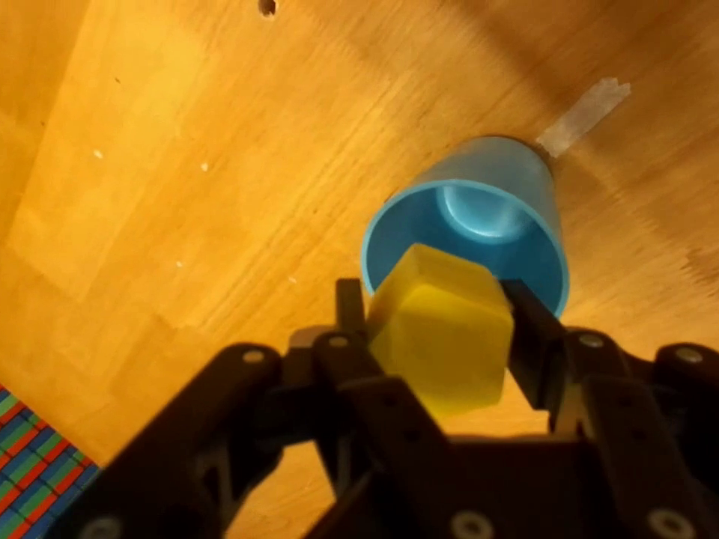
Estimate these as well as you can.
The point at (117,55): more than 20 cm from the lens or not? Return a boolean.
True
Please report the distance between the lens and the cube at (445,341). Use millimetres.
Roughly 142 mm from the viewpoint.
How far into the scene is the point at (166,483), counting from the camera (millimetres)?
Maybe 81 mm.
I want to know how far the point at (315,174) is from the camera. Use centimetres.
It's 31.1 cm away.
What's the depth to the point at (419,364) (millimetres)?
Close to 145 mm.
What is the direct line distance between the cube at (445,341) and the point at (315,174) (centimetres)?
~19.0 cm
